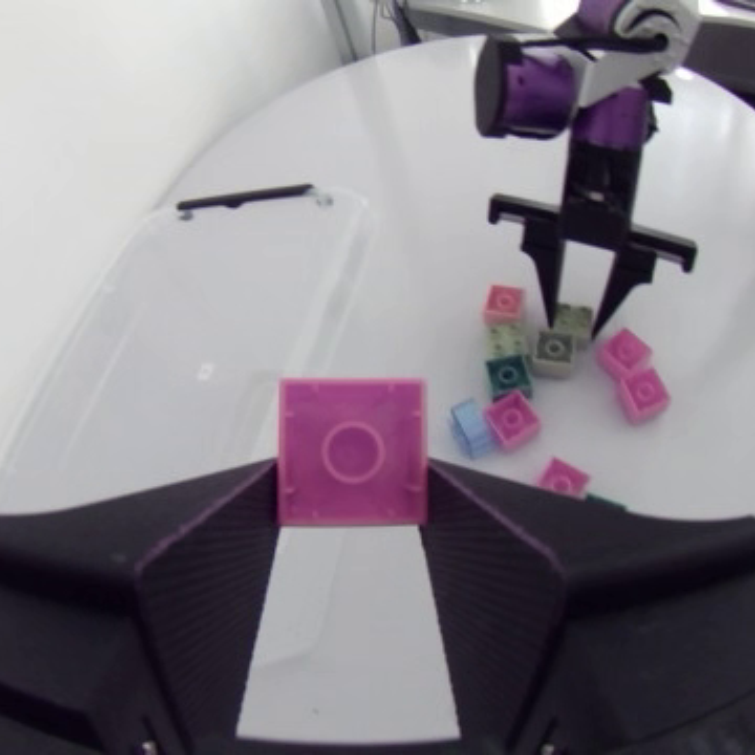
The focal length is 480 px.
[request] gripper aperture needed for the pink square brick located at (x=353, y=420)? Answer in mm.
[reply] Around 30mm
[request] Guess how far the pink square brick located at (x=353, y=420) is from the lens. Answer in mm.
[reply] Around 97mm
